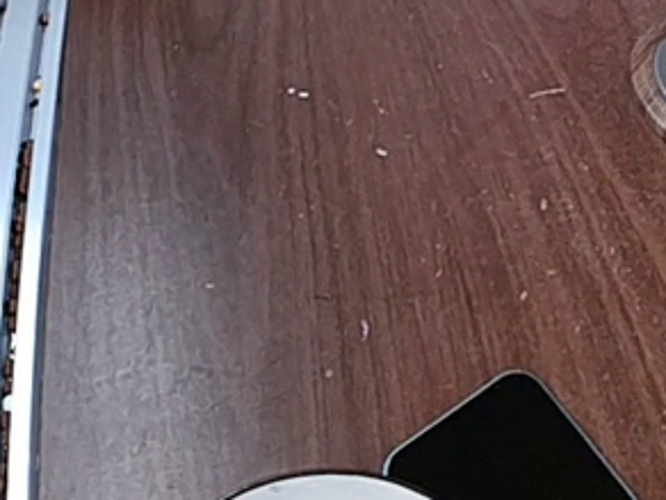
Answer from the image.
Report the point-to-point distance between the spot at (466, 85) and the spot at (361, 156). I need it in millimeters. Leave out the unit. 65
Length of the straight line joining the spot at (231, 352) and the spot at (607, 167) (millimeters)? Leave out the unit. 186
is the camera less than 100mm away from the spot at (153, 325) No
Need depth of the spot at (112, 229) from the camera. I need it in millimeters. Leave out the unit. 337
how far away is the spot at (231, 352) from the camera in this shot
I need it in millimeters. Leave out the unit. 304
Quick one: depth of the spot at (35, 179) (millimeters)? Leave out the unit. 354
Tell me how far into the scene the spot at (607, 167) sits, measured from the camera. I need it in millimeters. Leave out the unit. 337
